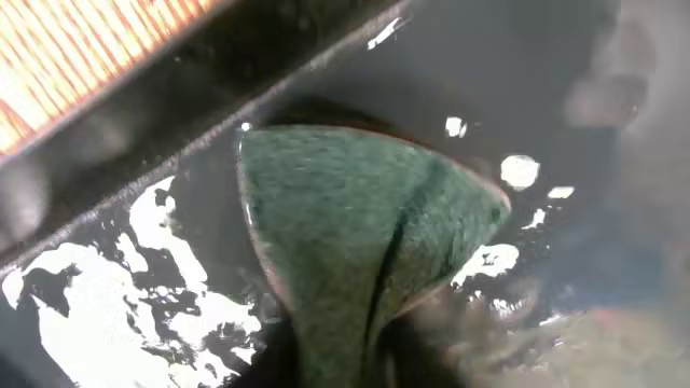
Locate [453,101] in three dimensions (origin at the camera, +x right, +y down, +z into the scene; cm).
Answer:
(2.5, -2.2, 8.2)

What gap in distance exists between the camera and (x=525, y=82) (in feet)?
0.266

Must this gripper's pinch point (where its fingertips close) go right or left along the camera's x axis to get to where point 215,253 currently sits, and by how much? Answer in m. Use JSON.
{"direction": "left", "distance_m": 0.033}

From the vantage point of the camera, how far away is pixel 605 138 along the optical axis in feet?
0.275

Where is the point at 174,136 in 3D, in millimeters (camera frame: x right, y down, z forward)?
(-42, -14, 85)

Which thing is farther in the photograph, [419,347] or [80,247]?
[80,247]

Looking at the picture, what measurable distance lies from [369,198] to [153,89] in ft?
0.189

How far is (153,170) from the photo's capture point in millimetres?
86

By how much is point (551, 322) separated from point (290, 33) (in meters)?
0.101

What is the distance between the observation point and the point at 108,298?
93mm

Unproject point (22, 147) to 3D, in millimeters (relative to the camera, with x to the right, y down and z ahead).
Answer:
(-81, -12, 87)

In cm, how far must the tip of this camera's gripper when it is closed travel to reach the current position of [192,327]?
4.2

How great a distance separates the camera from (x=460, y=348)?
0.093 meters

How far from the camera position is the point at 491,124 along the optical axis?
0.273 ft

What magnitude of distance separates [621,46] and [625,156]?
1.02 inches

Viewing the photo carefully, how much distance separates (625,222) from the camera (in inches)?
3.51

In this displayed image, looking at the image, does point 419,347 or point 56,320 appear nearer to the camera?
point 419,347

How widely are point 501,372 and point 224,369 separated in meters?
0.079

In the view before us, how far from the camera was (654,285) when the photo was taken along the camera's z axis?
9.4 cm

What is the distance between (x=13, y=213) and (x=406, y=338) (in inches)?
4.03

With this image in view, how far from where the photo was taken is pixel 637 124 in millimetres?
83

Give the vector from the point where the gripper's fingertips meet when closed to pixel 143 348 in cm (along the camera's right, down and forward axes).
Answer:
(-5.6, 0.9, 0.2)

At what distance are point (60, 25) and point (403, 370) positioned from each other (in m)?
0.109
